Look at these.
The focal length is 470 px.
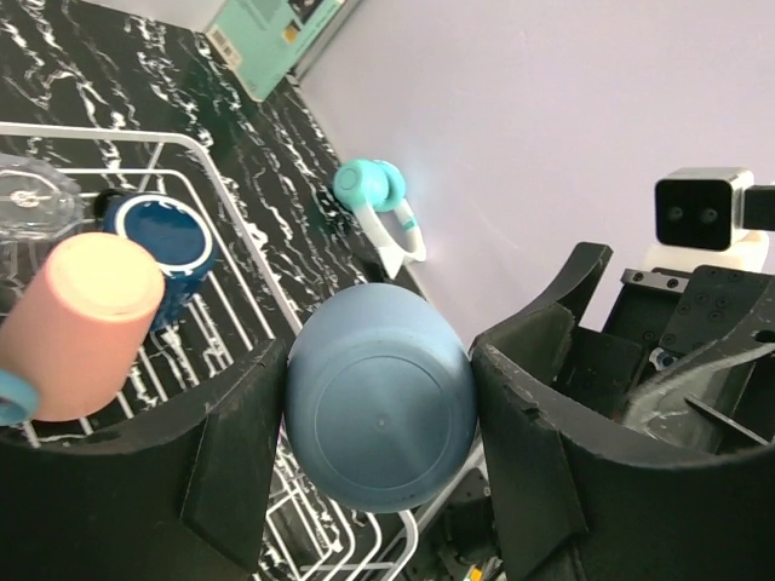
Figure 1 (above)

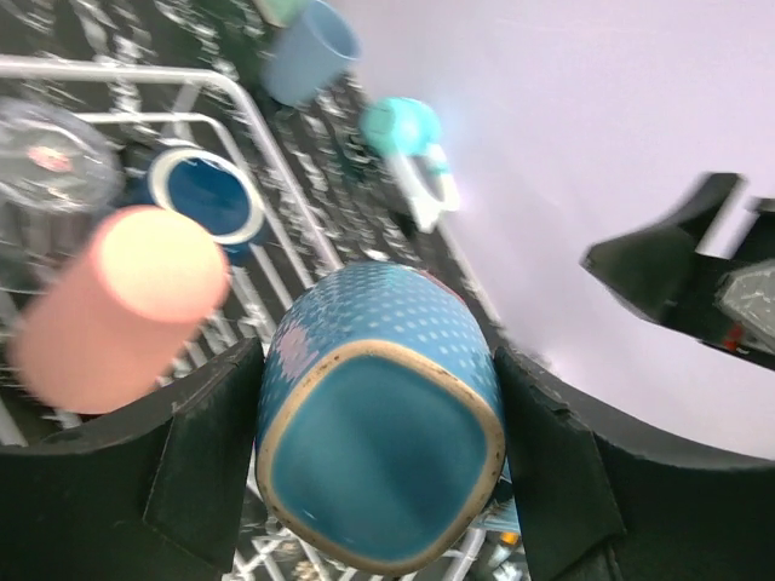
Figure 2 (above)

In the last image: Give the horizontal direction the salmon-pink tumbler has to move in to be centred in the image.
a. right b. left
a.
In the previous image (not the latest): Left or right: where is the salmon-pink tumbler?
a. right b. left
b.
